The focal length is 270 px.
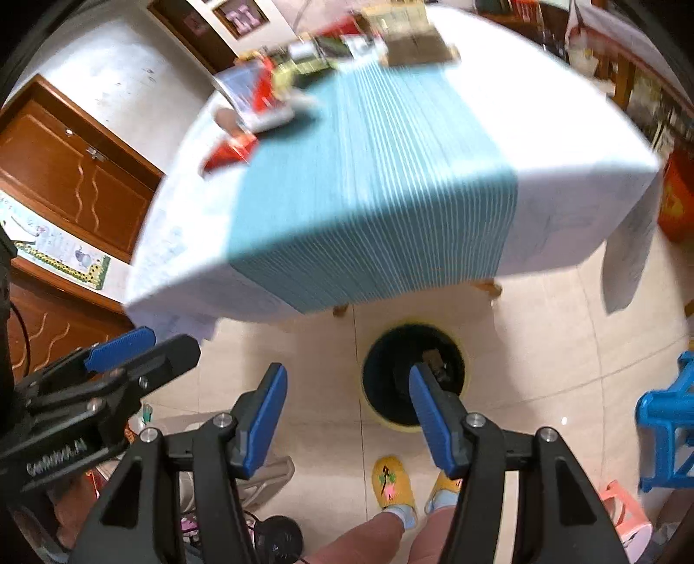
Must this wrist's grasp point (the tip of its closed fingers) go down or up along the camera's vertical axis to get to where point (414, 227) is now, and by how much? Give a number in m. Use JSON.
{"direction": "up", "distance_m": 0.086}

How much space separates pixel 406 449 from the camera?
669 millimetres

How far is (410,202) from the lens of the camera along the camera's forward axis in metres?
0.159

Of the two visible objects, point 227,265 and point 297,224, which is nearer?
point 297,224

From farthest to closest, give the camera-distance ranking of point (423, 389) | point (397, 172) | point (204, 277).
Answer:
point (204, 277) → point (397, 172) → point (423, 389)

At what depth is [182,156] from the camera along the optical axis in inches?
14.37

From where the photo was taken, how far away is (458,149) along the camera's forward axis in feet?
0.498

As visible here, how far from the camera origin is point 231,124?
27.2 cm

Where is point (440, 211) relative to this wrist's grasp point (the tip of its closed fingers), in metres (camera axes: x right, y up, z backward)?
(0.060, 0.094, -0.033)

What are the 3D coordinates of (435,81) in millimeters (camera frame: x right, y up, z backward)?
(86, 215, -187)

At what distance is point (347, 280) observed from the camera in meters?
0.239

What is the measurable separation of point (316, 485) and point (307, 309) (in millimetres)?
744

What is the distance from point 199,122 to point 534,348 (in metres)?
1.019

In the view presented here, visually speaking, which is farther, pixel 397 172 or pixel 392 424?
pixel 392 424

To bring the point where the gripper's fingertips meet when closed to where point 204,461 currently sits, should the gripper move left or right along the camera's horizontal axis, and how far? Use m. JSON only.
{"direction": "left", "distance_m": 0.040}

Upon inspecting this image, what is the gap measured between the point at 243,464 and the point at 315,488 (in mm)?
890

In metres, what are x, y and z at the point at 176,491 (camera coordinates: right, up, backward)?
(-0.055, -0.061, -0.054)

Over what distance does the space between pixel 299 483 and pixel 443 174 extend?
0.963 metres

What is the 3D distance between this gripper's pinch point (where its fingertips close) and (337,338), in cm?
74.2

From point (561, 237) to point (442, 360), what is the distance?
0.506m

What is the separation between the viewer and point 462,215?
16.4cm

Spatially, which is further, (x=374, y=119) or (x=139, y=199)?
(x=139, y=199)

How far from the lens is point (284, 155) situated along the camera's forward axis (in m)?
0.220

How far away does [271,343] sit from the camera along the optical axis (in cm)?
96.1

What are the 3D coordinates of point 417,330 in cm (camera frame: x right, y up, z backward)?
(15.5, -7.1, -58.1)

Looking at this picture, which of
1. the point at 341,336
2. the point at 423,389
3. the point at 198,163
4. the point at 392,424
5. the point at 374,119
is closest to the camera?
the point at 423,389

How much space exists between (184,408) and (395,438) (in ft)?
3.369
